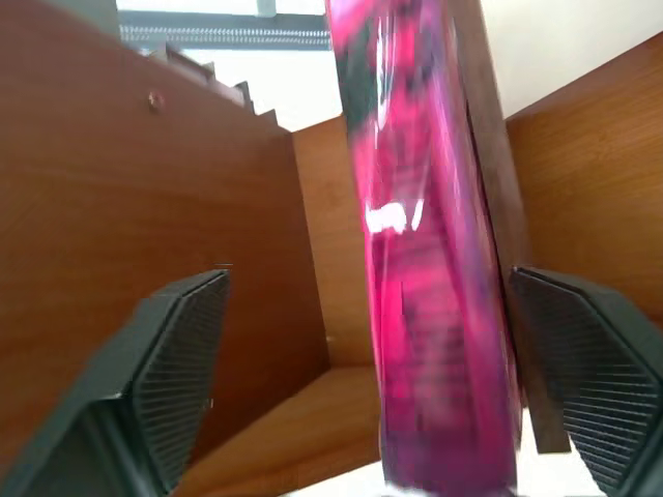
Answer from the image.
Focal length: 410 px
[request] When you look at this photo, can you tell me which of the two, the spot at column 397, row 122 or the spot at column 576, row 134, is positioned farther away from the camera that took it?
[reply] The spot at column 576, row 134 is more distant.
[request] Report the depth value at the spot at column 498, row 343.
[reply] It's 3.7 inches away.
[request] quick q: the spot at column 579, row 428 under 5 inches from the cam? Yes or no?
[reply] Yes
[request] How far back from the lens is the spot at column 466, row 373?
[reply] I'd say 3.6 inches.
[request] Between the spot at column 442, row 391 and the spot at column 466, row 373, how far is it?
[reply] They're about 0.3 inches apart.
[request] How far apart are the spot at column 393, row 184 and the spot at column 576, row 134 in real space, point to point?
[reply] Around 9.3 inches.
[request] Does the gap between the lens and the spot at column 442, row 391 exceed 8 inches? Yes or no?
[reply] No
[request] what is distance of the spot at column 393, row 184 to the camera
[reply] Maybe 3.8 inches.
